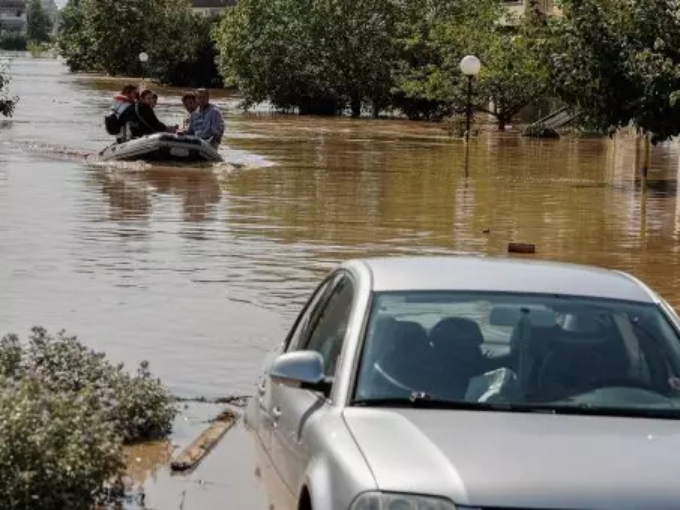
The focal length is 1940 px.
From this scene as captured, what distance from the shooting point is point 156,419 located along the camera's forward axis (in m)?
10.3

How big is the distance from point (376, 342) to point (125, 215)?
17.8 meters

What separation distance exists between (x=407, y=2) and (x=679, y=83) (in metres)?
38.8

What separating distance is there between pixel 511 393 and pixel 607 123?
85.2 feet

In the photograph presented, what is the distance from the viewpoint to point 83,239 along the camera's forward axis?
21.3 metres

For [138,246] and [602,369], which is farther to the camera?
[138,246]

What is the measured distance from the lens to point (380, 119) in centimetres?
6750

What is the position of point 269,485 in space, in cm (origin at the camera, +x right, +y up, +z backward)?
(-28, -90, -758)

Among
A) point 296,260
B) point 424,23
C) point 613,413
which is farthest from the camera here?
point 424,23

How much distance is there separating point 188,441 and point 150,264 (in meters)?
8.73

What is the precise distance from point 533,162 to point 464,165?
3.17 metres

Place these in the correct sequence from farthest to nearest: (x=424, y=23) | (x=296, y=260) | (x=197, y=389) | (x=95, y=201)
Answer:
(x=424, y=23), (x=95, y=201), (x=296, y=260), (x=197, y=389)

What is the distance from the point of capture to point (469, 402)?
6.71m

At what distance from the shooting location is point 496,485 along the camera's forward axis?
570cm

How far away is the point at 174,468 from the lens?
9.38m

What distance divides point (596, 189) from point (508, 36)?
85.3 feet

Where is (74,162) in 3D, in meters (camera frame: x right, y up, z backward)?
(-4.94, 1.72, -36.13)

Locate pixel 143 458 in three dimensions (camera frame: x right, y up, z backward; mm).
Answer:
(-985, -1019, -9727)

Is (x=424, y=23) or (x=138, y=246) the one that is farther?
(x=424, y=23)

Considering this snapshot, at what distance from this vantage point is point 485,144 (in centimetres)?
4878

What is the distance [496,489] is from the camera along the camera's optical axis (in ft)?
18.6

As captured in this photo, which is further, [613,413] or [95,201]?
[95,201]

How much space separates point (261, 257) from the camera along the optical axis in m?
19.9
